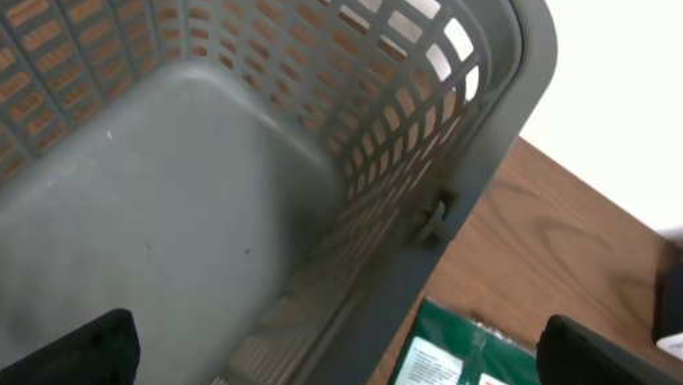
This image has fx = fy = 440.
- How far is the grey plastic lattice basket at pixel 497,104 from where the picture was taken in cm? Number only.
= 20.4
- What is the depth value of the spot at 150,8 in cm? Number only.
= 36.6
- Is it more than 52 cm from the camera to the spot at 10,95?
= Nope
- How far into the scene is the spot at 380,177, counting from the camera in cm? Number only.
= 38.1
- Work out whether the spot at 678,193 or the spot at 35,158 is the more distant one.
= spot at 678,193
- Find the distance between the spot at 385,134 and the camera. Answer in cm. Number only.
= 36.6
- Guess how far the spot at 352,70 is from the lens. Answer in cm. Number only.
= 35.5
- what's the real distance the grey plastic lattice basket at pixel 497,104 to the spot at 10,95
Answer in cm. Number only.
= 32.8
